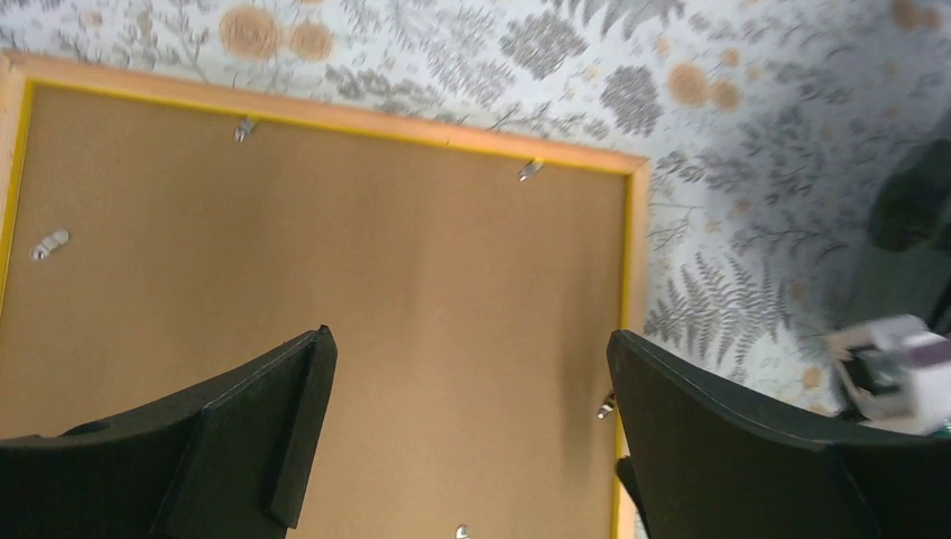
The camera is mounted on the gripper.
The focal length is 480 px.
The forward distance from the fingertips along the gripper's pointing direction to the brown backing board located at (292, 230) is 154 millimetres.
The lateral offset of the brown backing board located at (292, 230) from the gripper fingertips is 126 millimetres to the left.
Distance from the claw tips to the small metal clip located at (246, 126) is estimated at 266 millimetres.
